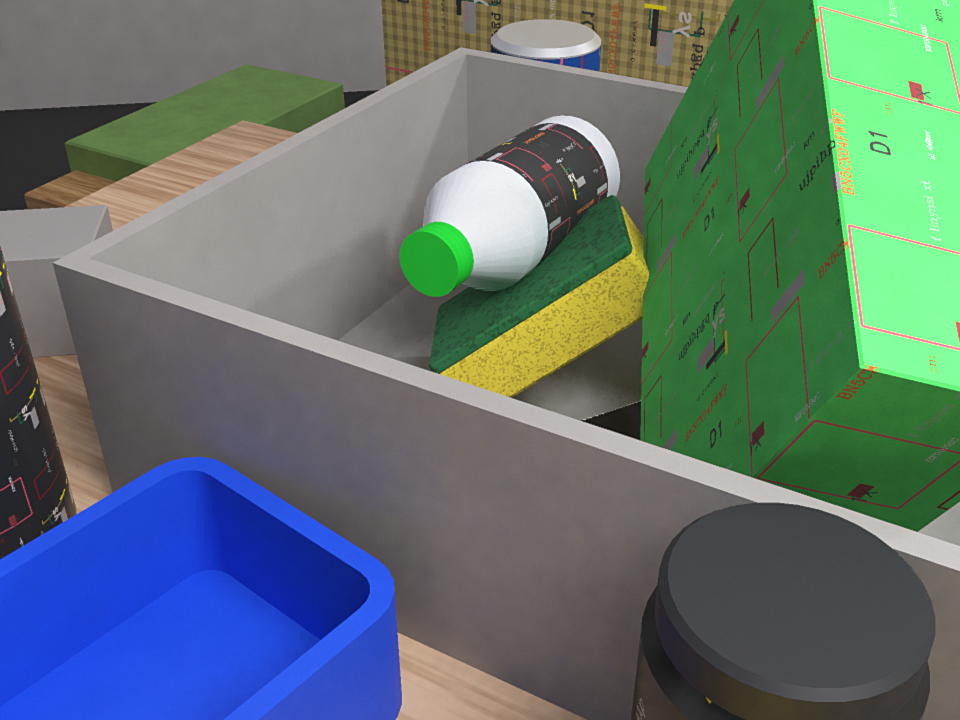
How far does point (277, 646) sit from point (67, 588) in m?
0.078

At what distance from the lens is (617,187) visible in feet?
1.796

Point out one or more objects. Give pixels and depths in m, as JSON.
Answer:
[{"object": "bottle", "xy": [509, 207], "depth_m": 0.467}]

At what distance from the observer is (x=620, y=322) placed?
47.3 centimetres

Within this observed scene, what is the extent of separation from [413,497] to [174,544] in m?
0.113

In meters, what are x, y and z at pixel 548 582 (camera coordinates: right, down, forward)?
(0.022, 0.073, 0.347)

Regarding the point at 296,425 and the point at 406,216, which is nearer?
the point at 296,425

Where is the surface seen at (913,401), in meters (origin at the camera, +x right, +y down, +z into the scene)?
(0.111, 0.011, 0.271)

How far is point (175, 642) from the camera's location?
398 millimetres

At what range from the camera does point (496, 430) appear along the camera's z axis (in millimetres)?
324

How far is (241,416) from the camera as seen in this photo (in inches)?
15.29

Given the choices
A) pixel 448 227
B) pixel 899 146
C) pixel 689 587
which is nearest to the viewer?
pixel 689 587

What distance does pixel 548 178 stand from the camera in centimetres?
49.1

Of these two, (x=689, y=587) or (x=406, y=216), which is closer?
(x=689, y=587)

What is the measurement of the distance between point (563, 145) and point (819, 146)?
0.212m

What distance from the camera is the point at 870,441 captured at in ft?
0.947

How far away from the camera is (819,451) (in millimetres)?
295

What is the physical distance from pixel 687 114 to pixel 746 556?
256mm
